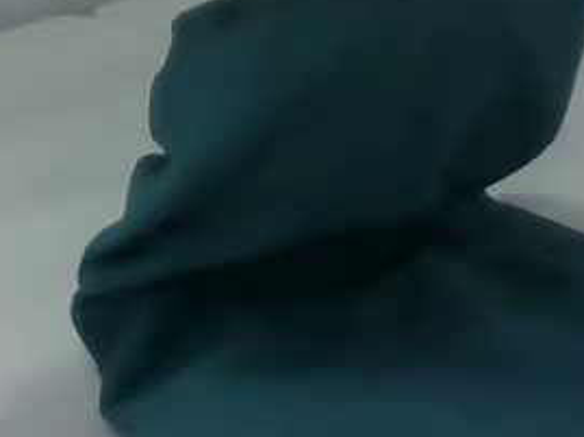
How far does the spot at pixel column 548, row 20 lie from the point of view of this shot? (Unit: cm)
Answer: approximately 52.5 centimetres
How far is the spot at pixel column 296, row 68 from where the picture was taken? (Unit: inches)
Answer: approximately 18.8 inches
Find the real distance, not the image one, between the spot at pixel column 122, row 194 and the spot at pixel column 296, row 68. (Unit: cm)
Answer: approximately 23.1 centimetres
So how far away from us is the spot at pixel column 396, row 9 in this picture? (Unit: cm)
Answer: approximately 48.4 centimetres
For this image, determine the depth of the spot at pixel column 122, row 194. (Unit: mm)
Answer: approximately 686 millimetres
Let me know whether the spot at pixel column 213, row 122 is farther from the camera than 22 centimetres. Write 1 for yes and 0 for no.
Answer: 1
